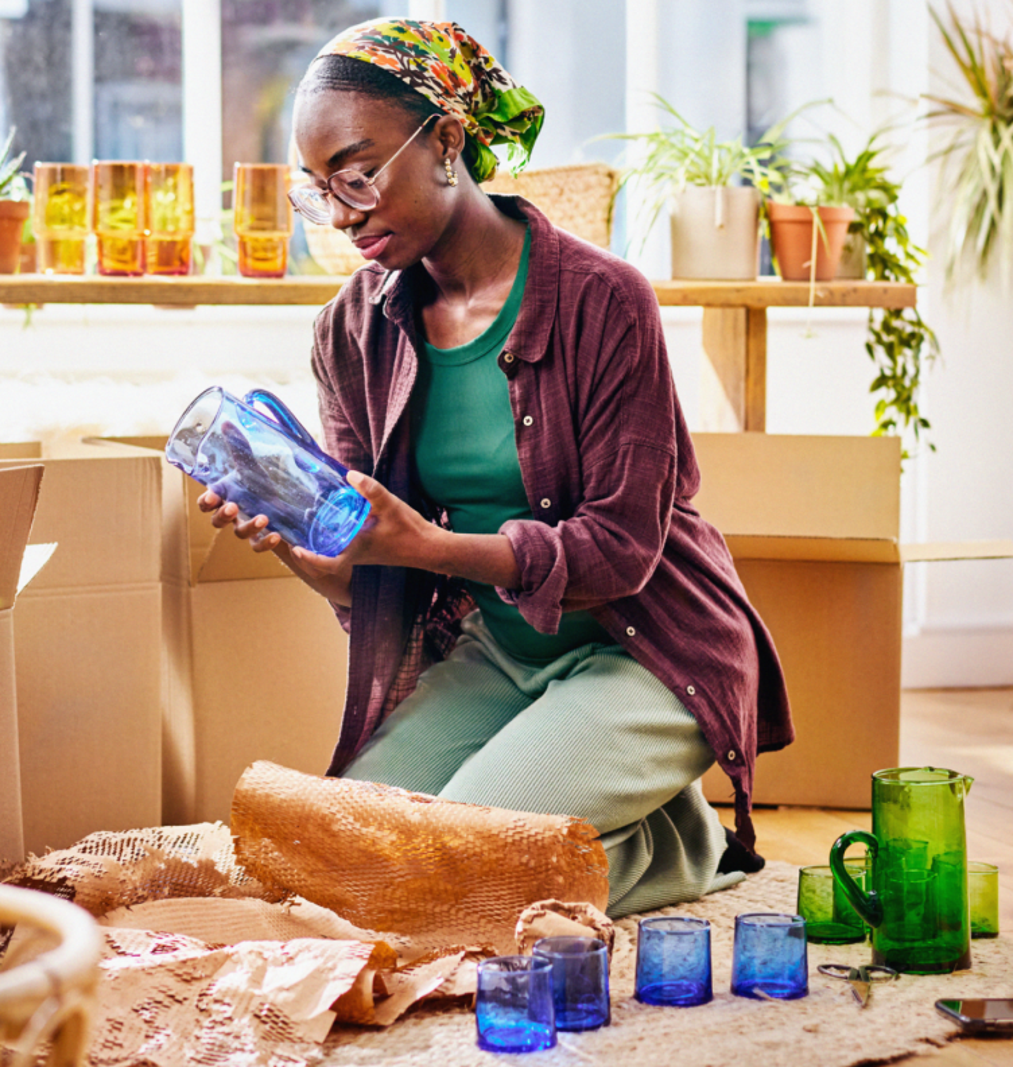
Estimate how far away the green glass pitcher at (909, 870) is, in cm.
312.4
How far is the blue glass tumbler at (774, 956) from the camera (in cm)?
307.6
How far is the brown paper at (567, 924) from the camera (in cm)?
306.4
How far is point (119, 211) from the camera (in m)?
3.95
